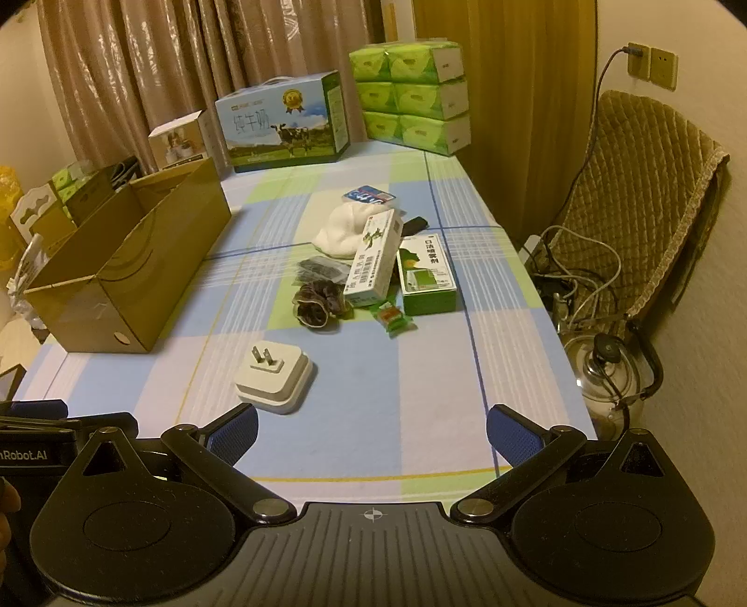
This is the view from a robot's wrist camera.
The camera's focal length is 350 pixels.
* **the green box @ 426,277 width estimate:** 58 mm
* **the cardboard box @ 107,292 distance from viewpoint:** 310 mm
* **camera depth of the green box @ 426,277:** 371 mm
